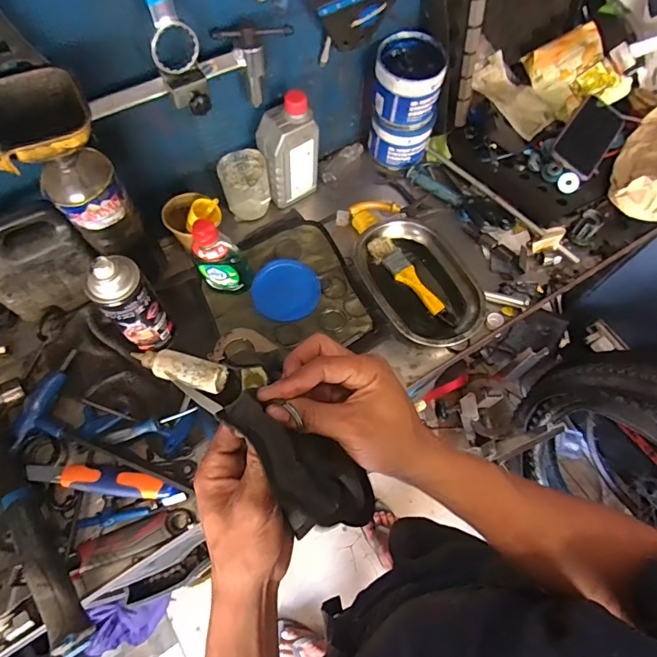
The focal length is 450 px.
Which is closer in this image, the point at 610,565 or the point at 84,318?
the point at 610,565

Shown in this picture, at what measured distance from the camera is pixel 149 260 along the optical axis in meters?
0.65

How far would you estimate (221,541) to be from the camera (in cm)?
31.7

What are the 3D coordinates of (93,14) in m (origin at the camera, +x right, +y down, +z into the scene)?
(-0.233, -0.312, 0.451)

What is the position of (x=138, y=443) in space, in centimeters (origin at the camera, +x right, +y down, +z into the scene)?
(-25.1, 15.1, 59.8)

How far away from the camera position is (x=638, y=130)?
0.73 meters

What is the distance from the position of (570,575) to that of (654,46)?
2.667 ft

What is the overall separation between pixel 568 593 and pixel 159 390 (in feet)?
1.66

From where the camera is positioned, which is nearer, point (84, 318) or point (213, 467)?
point (213, 467)

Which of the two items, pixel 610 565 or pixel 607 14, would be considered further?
pixel 607 14

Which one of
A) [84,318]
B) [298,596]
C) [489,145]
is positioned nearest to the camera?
[84,318]

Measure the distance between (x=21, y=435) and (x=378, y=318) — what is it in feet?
1.62

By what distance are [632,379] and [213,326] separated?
0.92 m

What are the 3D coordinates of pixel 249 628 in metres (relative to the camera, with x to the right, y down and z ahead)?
(-0.056, 0.211, 0.320)

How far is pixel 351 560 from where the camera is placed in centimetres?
129.6

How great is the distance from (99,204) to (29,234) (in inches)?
4.07

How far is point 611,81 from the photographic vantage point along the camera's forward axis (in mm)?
733

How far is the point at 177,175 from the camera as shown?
2.158 ft

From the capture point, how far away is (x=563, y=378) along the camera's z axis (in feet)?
3.81

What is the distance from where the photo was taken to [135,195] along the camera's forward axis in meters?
0.62

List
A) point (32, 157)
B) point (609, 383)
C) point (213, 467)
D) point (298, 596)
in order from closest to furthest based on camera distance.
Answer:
point (213, 467), point (32, 157), point (609, 383), point (298, 596)

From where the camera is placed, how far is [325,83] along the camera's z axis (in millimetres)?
672

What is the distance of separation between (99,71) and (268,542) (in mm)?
490
